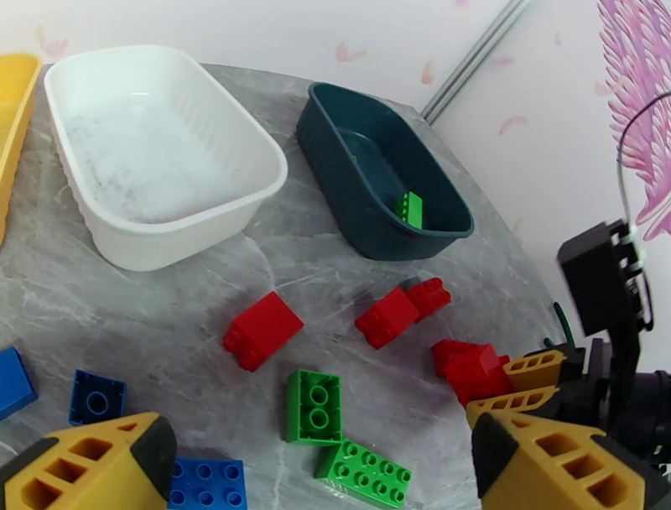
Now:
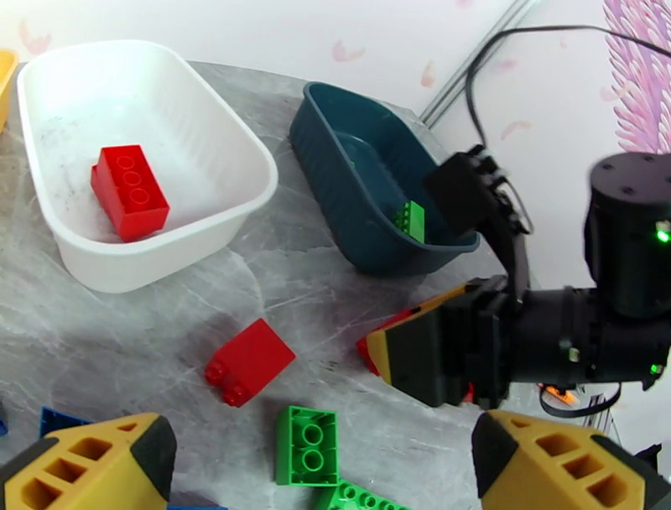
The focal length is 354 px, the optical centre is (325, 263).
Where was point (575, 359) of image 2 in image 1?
moved
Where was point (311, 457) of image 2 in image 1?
[317, 416]
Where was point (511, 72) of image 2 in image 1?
[508, 69]
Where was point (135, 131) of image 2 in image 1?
[154, 129]
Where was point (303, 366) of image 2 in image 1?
[310, 337]
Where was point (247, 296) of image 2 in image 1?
[260, 275]
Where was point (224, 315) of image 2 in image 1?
[239, 292]
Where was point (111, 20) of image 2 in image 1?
[126, 25]
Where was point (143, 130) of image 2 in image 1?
[161, 128]
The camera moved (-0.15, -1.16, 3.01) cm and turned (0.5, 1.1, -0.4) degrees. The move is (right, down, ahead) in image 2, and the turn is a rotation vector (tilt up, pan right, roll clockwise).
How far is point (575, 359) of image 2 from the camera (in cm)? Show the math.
Match in image 1: it moved, so can't triangulate
Depth by eye ~ 14.4 cm
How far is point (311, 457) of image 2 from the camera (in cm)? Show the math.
Match in image 1: (317, 416)
Lens distortion: too large to triangulate
Depth by eye ~ 18.2 cm
